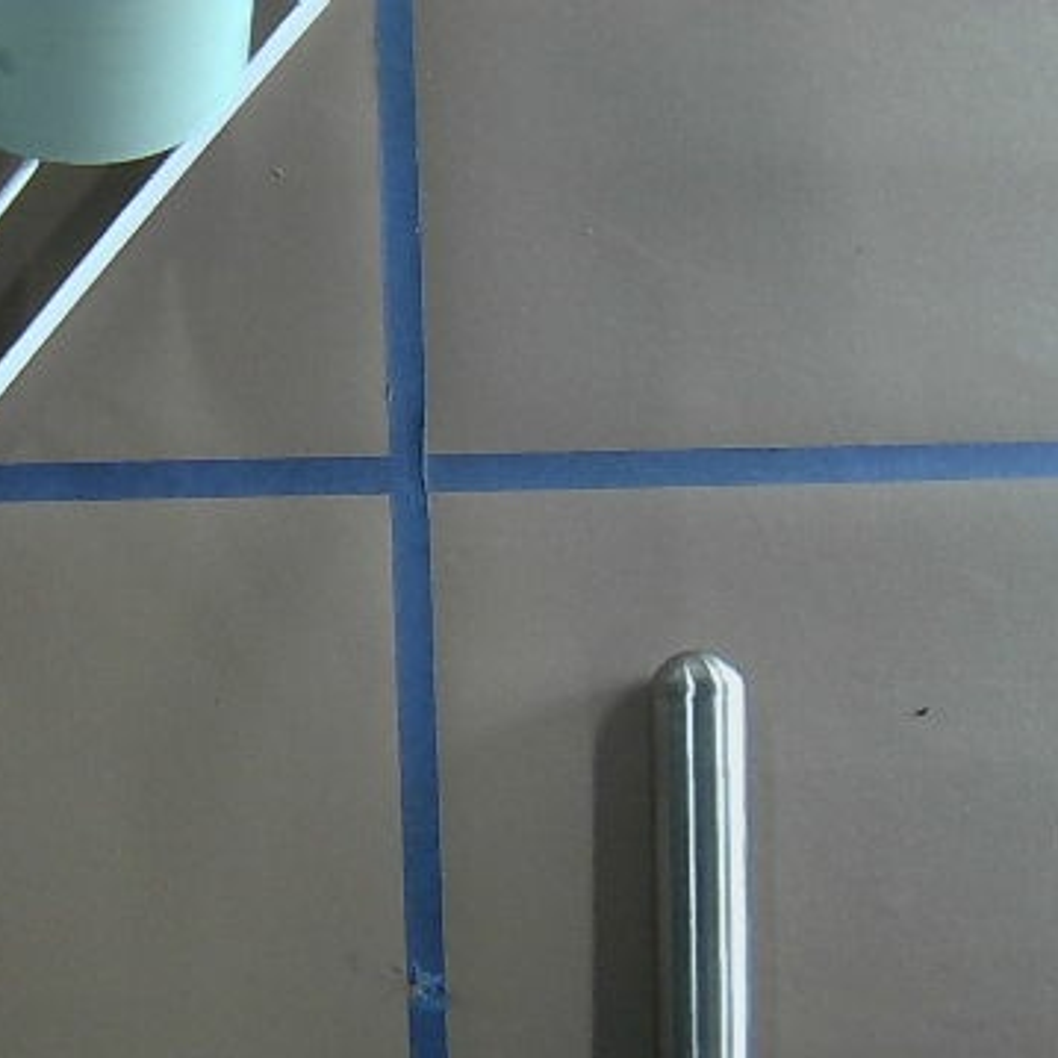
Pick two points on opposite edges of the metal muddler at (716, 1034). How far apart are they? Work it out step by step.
Actual size: about 2.2 cm
Edge pixels: (661, 1034), (750, 1034)
Size in pixels = 750 - 661 = 89 px
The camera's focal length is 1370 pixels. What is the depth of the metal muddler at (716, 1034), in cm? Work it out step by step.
Depth = focal length * actual size / size in pixels = 1370 * 2.2 / 89 = 33.9 cm
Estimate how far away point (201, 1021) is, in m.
0.352
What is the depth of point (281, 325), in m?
0.353
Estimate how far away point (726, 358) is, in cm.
36.2
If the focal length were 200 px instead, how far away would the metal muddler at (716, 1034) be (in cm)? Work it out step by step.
Depth = focal length * actual size / size in pixels = 200 * 2.2 / 89 = 4.9 cm
